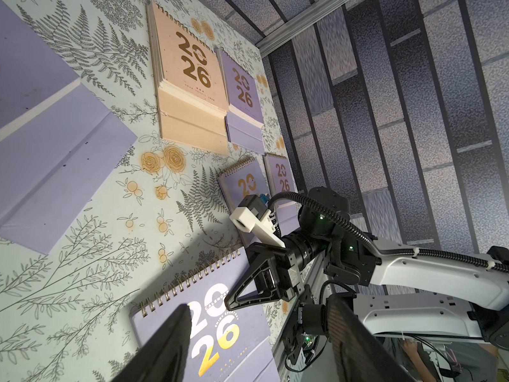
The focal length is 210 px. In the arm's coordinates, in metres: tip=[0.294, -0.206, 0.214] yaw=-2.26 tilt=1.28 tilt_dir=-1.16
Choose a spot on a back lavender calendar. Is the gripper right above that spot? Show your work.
Back lavender calendar: pixel (228, 352)
Where the gripper would land: (72, 321)
Offset right in the image ≈ 0.195 m
Offset up in the image ≈ -0.031 m
Image right, in the arm's axes = (cos(yaw), sin(yaw)) = (cos(-2.26), sin(-2.26)) = (-0.636, -0.772)
Image up, in the arm's axes = (-sin(yaw), cos(yaw)) = (0.772, -0.636)
Move = offset right · image right + offset up · image up = 0.195 · (-0.636, -0.772) + (-0.031) · (0.772, -0.636) = (-0.148, -0.131) m
Goal = tip + move = (0.294, -0.206) + (-0.148, -0.131) = (0.146, -0.337) m
Distance to move = √((-0.148)² + (-0.131)²) = 0.198 m
Lined up (within 0.02 m)? 0.198 ≥ 0.02, so no
